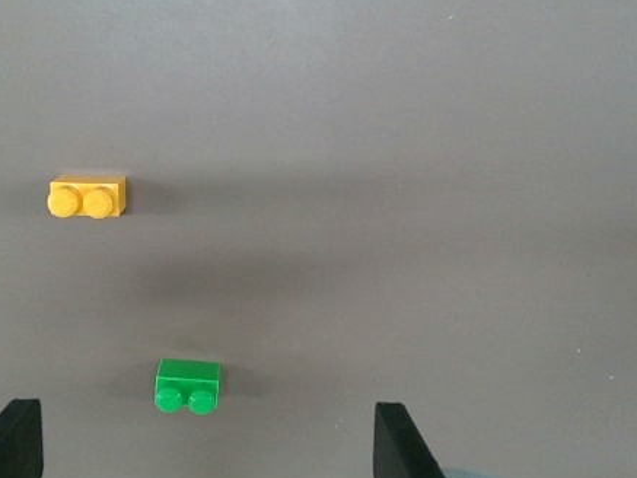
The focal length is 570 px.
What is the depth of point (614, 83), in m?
0.55
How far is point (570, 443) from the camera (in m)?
0.64
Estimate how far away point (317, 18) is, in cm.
52.3
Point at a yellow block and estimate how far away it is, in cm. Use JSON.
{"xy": [77, 196], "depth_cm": 50.3}
